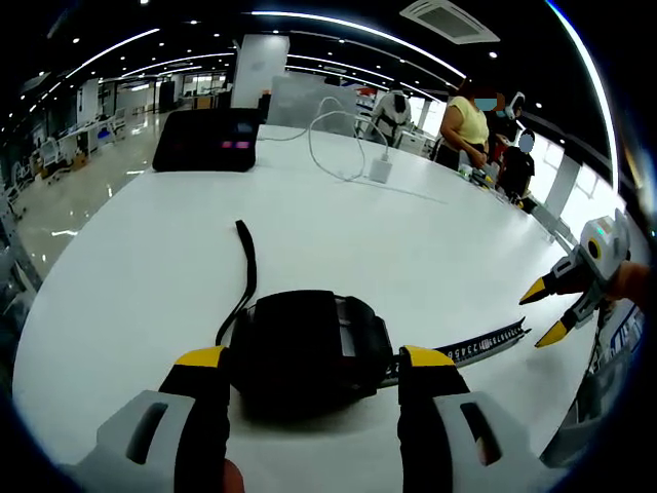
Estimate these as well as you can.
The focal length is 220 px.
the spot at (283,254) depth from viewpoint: 24.1cm
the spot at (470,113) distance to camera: 100.1cm
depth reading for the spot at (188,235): 23.1cm
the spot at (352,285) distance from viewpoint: 22.5cm
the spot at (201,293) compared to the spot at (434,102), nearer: the spot at (201,293)
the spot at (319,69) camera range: 467.0cm
